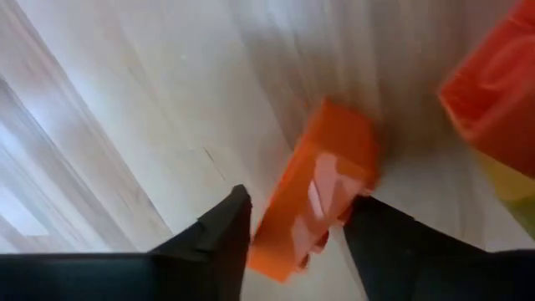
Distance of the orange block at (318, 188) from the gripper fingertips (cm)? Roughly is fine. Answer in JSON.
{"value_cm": 3}
